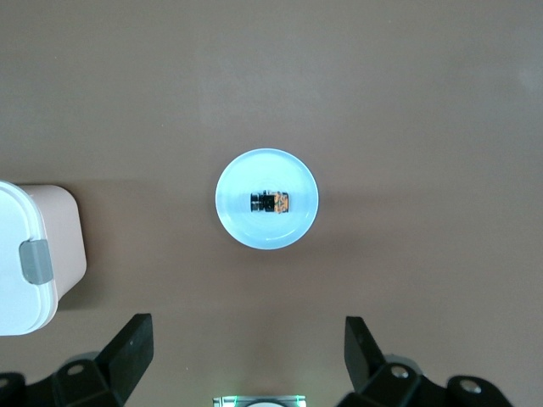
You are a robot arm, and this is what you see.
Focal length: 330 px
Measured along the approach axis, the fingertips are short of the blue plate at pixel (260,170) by 44.3 cm.
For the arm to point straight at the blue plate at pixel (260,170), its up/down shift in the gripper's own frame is 7.2 cm up.
